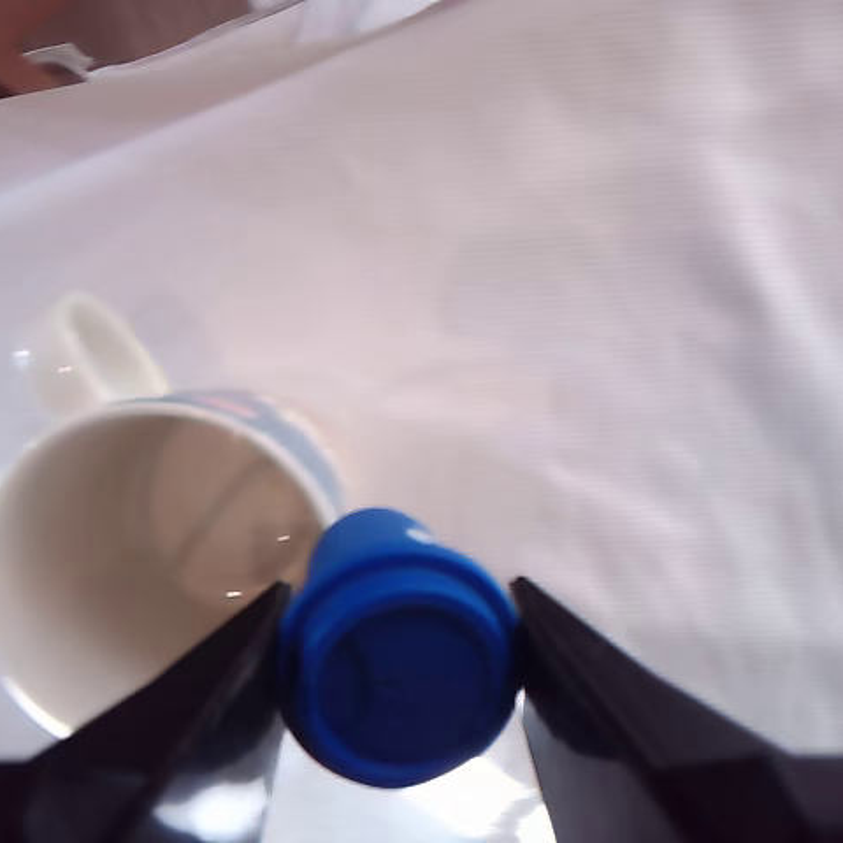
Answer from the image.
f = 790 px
The real width of the capsule seen at (397, 666) is roughly 1.3 inches.
Of the capsule seen at (397, 666) and the table seen at (589, 281), the one with the larger depth is the table.
